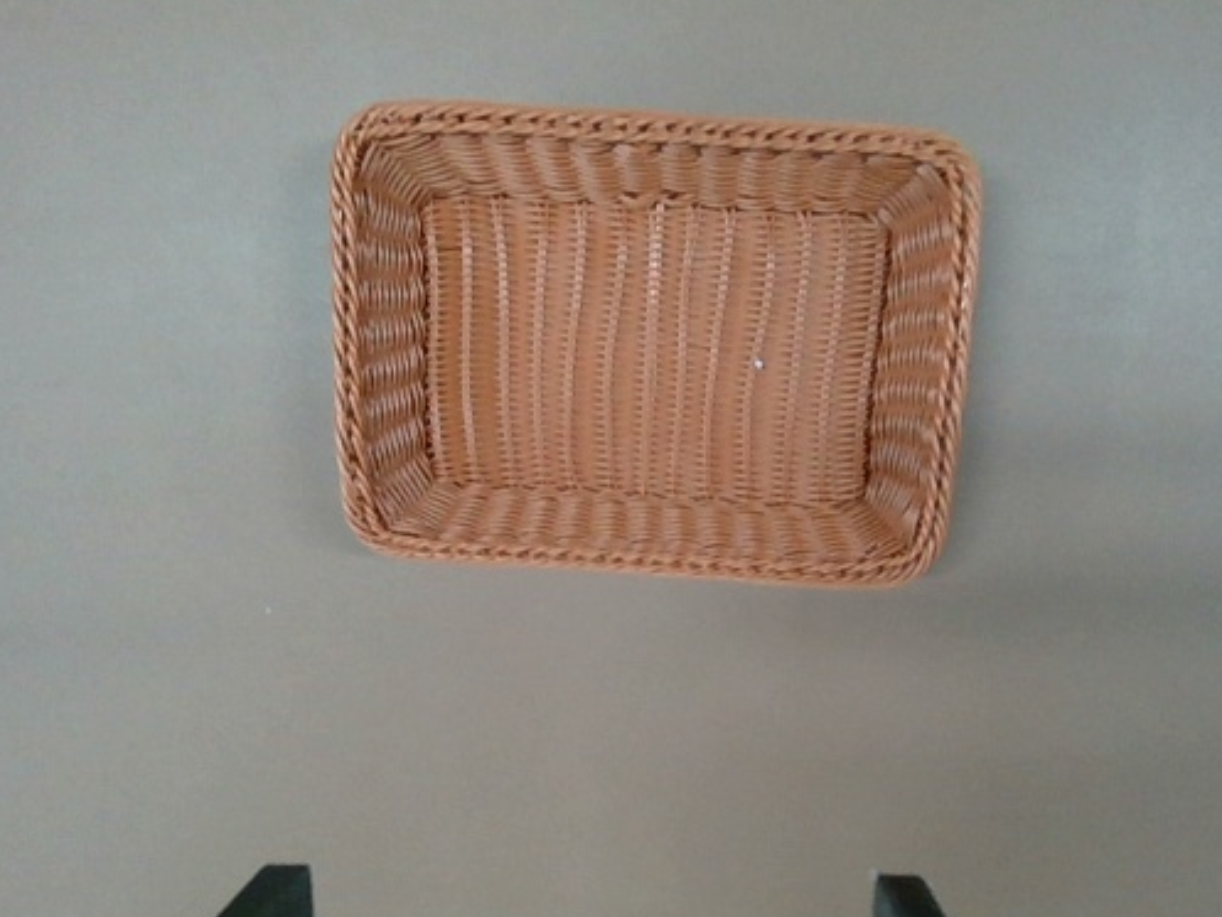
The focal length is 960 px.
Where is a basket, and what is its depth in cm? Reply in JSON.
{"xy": [642, 340], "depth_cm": 57.4}
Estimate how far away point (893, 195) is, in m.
0.530
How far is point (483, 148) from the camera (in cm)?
51.8
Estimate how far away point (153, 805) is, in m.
0.659
